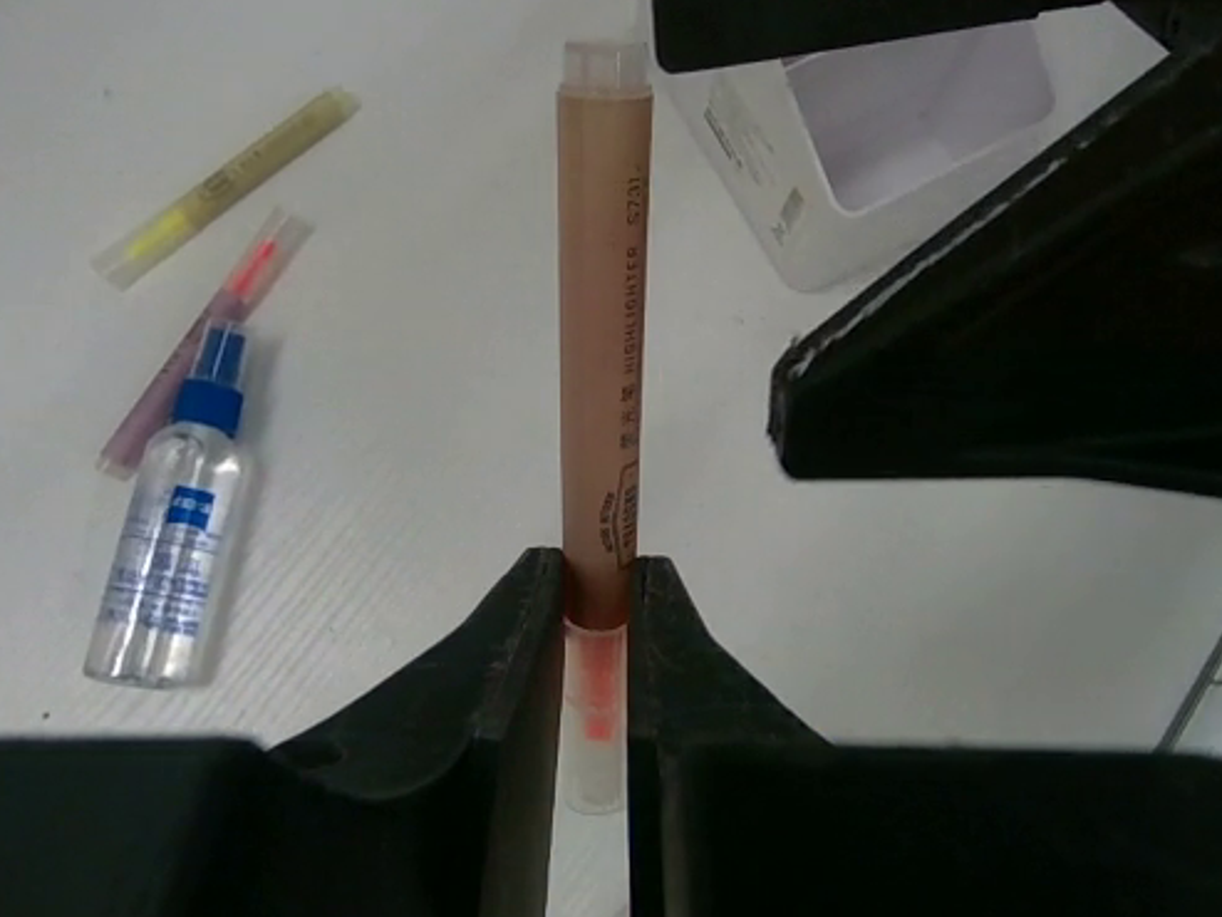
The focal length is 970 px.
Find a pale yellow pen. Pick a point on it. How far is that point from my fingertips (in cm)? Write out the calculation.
Where the fingertips would meet: pixel (593, 575), depth ≈ 14.9 cm
Pale yellow pen: pixel (231, 184), depth ≈ 37.5 cm
Ahead = object depth - fingertip depth = 37.5 - 14.9 = 22.6 cm
Right of the fingertips ≈ -14.9 cm
Down from the fingertips ≈ -12.6 cm
Distance = √(ahead² + right² + down²) = √(22.6² + (-14.9)² + (-12.6)²) = 29.9 cm
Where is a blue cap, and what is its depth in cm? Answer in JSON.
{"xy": [209, 402], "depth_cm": 33.9}
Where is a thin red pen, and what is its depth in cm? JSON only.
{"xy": [219, 313], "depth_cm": 36.1}
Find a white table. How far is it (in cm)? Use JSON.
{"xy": [417, 3], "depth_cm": 40.5}
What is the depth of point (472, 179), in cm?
38.9
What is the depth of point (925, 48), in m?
0.381
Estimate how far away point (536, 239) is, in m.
0.385
